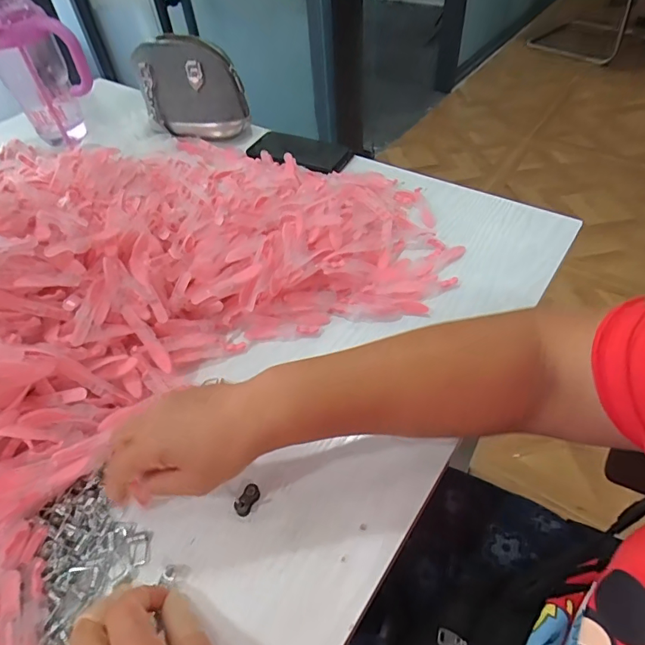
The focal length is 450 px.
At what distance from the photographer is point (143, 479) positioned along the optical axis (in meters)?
0.316

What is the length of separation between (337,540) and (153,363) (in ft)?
0.756

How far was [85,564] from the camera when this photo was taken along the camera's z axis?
33.1 centimetres

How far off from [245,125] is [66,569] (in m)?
0.688

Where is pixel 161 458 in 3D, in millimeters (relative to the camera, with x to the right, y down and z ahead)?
(-109, 92, 307)

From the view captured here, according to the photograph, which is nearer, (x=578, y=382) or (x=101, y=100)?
(x=578, y=382)

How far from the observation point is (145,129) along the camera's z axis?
803 millimetres

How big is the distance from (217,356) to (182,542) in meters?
0.172

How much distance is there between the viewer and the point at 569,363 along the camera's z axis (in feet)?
0.945

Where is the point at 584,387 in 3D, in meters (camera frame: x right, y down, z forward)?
(0.166, 0.041, 0.287)

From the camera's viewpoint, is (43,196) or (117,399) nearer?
(117,399)

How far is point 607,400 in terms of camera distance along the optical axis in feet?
0.839

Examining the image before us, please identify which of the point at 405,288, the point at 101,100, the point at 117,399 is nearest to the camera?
the point at 117,399

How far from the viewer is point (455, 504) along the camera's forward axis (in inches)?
19.85

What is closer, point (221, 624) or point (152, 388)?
point (221, 624)

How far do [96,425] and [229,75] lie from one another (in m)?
0.579

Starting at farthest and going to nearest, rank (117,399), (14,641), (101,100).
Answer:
(101,100) → (117,399) → (14,641)

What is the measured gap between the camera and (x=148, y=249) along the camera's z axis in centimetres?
47.9

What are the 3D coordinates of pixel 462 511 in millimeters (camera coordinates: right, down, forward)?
(155, 208, 497)

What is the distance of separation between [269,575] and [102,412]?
0.196 m

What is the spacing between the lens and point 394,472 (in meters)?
0.369

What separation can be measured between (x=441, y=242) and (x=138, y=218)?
35.3 centimetres

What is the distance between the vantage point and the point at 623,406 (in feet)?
0.818
